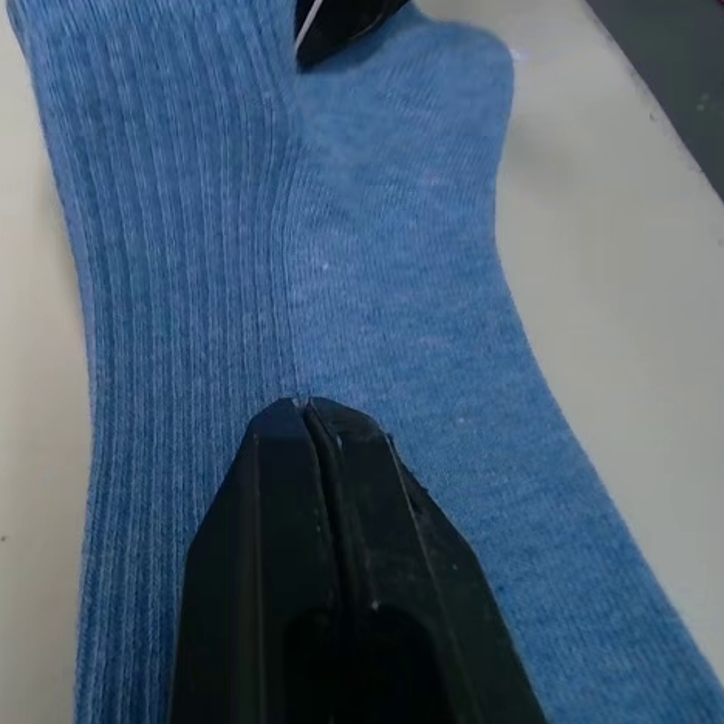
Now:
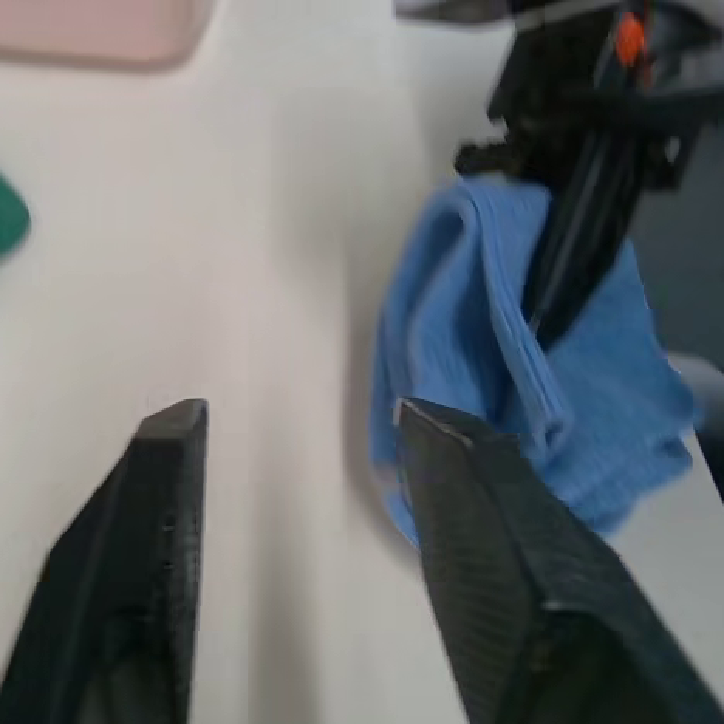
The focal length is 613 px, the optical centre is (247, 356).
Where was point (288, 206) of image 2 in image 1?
hidden
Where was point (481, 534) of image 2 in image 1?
on the gripper
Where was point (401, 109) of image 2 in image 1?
out of view
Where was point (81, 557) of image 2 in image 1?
on the gripper
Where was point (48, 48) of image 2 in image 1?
out of view
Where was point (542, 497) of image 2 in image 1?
on the gripper
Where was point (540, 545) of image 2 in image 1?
on the gripper
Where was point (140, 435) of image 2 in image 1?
on the gripper
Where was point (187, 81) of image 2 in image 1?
out of view
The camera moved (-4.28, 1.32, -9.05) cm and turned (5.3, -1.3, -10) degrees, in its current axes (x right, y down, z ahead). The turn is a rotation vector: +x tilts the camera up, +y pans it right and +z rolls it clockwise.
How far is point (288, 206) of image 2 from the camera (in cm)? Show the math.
Same point in image 1: hidden, so can't triangulate
Estimated depth ≈ 25.1 cm
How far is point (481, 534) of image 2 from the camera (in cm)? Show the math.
Same point in image 1: it moves with the camera, so can't triangulate
Estimated depth ≈ 6.7 cm
